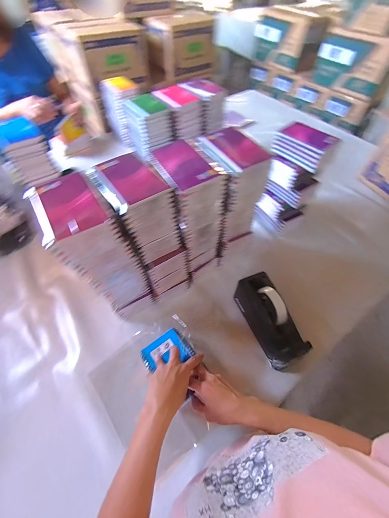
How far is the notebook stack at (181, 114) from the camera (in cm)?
72.2
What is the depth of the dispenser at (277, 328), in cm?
52.8
